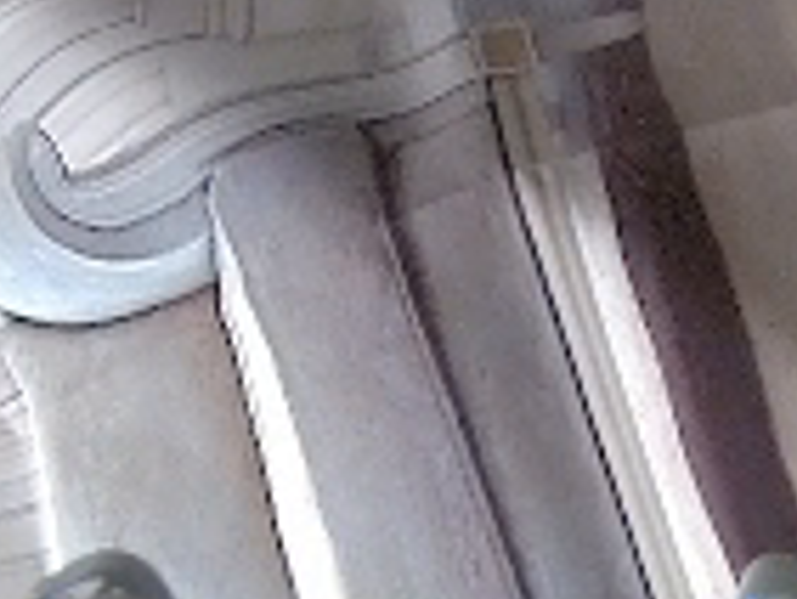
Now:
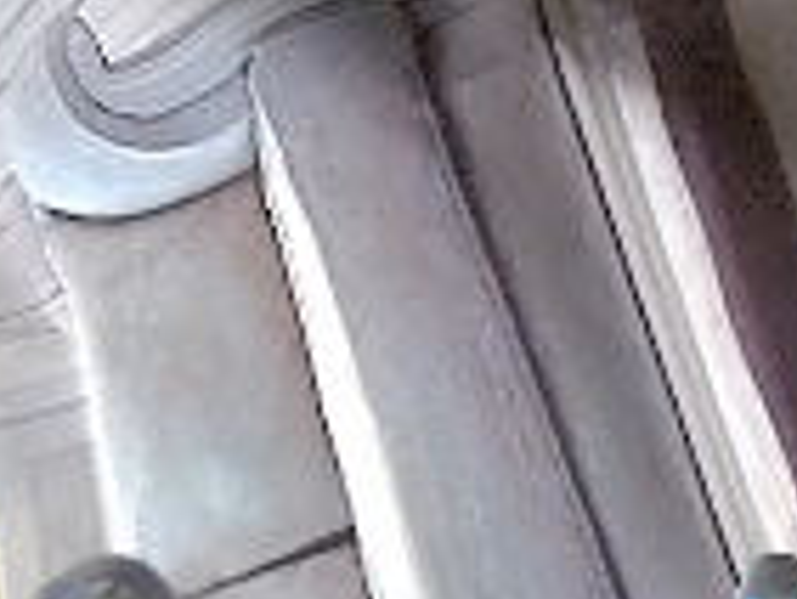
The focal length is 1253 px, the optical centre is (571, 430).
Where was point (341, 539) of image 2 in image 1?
out of view
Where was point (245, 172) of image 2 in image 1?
[204, 286]
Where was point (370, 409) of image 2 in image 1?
[324, 528]
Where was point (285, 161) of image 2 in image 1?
[243, 277]
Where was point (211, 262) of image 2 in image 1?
[168, 373]
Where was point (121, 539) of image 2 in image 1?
out of view
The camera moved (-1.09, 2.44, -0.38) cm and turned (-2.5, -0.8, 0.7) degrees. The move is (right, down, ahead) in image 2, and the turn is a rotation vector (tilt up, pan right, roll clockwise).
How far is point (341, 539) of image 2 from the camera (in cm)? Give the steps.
Same point in image 1: out of view, so can't triangulate
Depth by eye: about 57.0 cm
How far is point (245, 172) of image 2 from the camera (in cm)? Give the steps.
Same point in image 1: (204, 286)
Lens distortion: small, but non-square pixels can throw off triangulation
Depth by eye: about 55.3 cm
